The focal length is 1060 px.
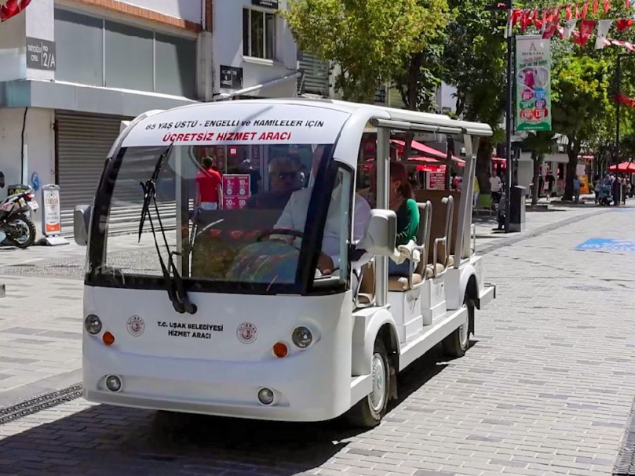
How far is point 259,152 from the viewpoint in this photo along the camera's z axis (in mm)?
6407

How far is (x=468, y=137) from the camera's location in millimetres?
9289

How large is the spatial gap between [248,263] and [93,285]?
1036 millimetres

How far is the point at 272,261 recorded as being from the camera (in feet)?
20.3

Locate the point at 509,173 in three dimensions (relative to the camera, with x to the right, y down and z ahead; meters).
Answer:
(4.78, -1.61, 26.62)

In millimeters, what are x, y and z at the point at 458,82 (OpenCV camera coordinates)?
(4457, -4931, 33857)

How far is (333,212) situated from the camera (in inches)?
246

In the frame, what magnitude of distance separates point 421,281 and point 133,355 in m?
2.67

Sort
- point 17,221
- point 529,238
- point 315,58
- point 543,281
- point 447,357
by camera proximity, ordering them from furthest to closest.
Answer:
point 315,58 > point 529,238 > point 17,221 > point 543,281 > point 447,357

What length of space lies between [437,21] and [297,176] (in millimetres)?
22599

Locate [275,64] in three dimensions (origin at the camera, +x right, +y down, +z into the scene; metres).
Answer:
(-1.19, -4.94, 30.26)

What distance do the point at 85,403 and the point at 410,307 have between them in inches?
99.0

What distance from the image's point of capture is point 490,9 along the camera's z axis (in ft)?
103

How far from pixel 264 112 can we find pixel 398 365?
203 centimetres

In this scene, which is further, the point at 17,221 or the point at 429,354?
the point at 17,221

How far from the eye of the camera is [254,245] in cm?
631

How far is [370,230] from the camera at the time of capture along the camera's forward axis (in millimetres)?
6240

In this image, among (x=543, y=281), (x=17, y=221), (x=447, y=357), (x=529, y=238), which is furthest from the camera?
(x=529, y=238)

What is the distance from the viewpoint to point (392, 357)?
7290mm

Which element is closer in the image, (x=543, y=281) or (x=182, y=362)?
(x=182, y=362)

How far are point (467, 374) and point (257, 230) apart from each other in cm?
329

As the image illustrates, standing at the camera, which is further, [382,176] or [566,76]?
[566,76]

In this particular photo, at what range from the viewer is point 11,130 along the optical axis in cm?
2150
